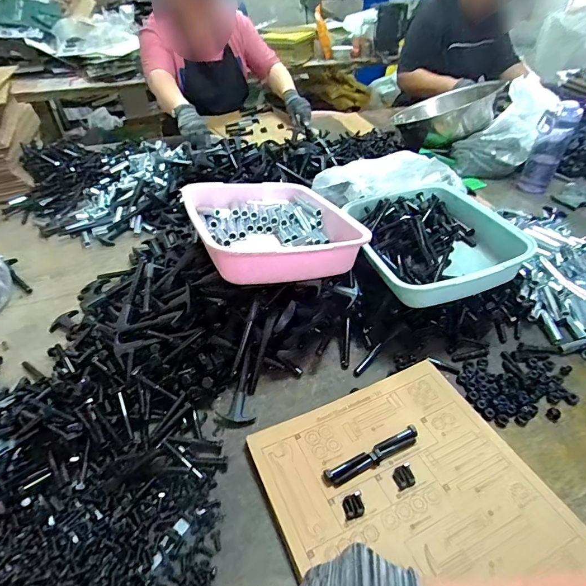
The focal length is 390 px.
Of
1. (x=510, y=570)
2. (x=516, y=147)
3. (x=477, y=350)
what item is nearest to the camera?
(x=510, y=570)

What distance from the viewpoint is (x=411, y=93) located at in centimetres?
200.7

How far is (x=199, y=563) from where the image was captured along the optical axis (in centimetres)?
40.5

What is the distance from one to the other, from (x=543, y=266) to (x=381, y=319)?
12.95 inches

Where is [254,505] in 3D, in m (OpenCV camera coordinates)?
(-0.046, 0.257, 0.454)

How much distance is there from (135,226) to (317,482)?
0.768 meters

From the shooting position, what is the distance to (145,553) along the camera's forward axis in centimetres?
41.2

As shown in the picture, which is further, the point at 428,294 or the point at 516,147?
the point at 516,147

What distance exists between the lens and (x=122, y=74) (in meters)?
2.419

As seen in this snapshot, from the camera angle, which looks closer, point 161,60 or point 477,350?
point 477,350

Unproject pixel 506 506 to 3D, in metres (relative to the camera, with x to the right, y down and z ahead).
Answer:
(0.248, 0.248, 0.428)

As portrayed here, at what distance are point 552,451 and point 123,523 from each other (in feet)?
1.824

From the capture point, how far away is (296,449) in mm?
492

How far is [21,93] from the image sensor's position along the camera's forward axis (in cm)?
228.5

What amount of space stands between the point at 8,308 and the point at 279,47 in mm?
2306

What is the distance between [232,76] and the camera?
62.80 inches

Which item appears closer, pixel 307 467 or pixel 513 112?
pixel 307 467

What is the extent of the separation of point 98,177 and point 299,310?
80.3cm

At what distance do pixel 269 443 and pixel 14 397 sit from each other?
1.182 feet

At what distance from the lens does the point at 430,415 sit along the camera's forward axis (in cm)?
52.6

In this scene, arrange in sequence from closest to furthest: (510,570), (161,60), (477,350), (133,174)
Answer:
(510,570), (477,350), (133,174), (161,60)

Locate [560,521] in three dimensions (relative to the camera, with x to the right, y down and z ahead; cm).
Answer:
(30.1, 25.7, 41.2)

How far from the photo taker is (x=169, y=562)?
40.6 centimetres
